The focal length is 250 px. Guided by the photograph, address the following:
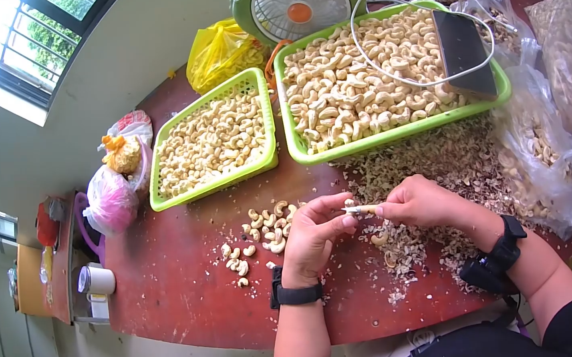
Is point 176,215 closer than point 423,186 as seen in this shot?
No

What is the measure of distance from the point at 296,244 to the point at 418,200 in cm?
15.9

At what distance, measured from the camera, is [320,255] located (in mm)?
308

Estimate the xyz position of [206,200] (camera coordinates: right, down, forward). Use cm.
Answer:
(-17.8, 4.8, 53.1)

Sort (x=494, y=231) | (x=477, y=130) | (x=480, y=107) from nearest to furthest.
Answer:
1. (x=494, y=231)
2. (x=480, y=107)
3. (x=477, y=130)

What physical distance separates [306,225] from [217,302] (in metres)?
0.28

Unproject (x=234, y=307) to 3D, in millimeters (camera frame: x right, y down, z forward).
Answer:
(-98, 241, 411)

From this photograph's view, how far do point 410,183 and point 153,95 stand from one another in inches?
39.01

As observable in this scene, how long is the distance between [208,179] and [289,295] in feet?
0.88

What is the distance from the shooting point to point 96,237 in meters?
1.31

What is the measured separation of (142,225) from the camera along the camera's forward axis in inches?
25.03

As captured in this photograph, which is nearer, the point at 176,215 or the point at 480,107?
the point at 480,107

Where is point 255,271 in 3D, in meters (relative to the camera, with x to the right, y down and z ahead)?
(-0.055, 0.165, 0.414)

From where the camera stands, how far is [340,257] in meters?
0.36

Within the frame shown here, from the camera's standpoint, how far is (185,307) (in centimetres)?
46.8

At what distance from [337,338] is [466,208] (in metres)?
0.26

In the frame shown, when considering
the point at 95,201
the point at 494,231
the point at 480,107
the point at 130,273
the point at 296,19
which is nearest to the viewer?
the point at 494,231

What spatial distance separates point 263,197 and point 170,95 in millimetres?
625

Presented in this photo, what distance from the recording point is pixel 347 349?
1.343 feet

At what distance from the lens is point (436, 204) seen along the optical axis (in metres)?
0.24

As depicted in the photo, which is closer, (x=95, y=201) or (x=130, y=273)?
(x=95, y=201)

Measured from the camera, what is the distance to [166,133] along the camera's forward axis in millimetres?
572

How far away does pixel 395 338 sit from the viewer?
1.102 feet
